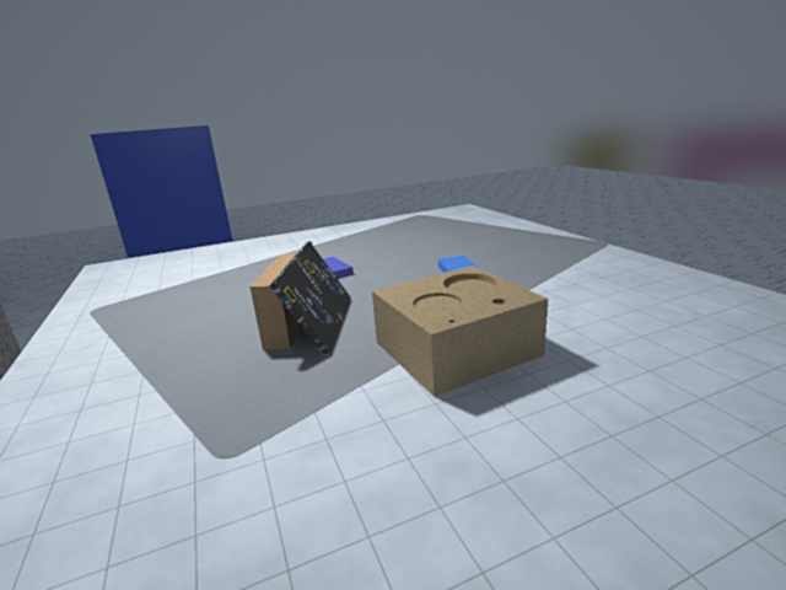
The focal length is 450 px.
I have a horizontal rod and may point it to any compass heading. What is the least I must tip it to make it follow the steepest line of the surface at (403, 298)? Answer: 0 degrees
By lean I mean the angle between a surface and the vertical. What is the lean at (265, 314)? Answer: 0 degrees
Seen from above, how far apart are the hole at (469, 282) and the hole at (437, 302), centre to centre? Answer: 5.8 centimetres
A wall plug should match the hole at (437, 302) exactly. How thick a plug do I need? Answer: 4.6 centimetres
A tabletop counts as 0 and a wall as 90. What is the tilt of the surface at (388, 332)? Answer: 90 degrees
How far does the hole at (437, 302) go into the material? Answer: 0.4 centimetres
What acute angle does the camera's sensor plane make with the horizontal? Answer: 68 degrees
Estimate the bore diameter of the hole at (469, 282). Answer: 5.4 centimetres
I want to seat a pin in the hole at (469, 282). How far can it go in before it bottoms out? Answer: 0.7 centimetres
